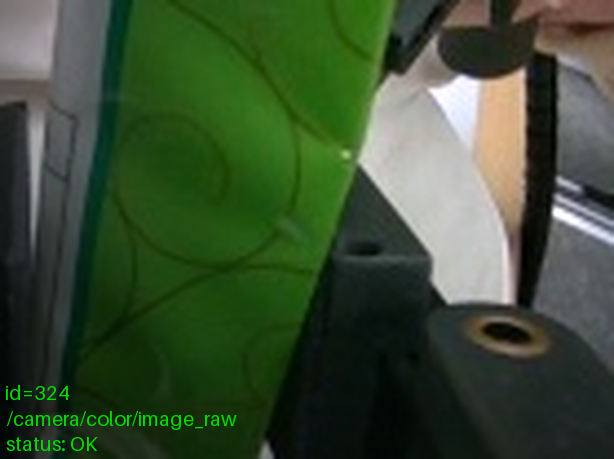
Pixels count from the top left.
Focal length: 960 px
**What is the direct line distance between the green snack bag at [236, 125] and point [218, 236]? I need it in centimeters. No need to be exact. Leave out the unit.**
1

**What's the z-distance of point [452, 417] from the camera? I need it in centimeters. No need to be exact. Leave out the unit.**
7

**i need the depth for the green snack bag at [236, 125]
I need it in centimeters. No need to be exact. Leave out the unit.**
8

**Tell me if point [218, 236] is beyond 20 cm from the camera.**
Nope

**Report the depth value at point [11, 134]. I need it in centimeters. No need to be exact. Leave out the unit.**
10

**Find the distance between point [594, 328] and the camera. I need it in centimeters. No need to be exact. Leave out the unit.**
132

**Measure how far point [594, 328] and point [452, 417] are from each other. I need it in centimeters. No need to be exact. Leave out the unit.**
130

